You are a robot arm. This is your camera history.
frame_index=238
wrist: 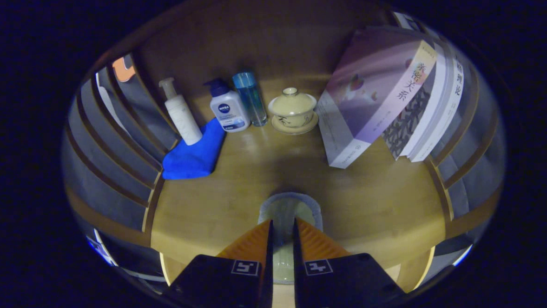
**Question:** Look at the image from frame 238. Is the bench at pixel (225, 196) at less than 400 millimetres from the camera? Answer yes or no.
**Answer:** yes

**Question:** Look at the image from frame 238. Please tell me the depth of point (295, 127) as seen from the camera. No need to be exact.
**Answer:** 254 millimetres

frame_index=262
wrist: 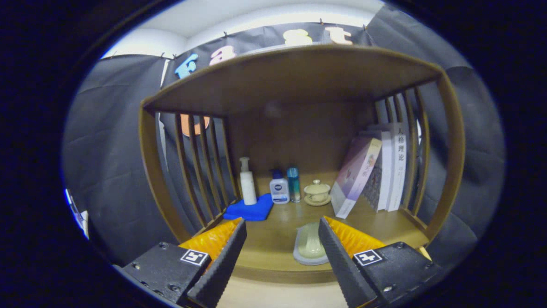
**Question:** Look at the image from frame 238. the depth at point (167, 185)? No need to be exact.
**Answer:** 249 millimetres

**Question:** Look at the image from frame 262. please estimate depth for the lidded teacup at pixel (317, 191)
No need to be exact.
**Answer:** 415 millimetres

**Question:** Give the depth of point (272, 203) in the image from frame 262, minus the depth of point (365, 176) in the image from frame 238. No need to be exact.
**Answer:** 298 millimetres

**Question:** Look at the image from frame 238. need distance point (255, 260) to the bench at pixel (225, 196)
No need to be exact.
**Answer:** 158 millimetres

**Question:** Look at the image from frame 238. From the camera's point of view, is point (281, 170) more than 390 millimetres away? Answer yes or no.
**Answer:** no

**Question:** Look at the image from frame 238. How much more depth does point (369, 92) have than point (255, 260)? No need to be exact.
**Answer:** 63 millimetres

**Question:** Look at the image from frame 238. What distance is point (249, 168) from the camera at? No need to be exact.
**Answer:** 240 millimetres

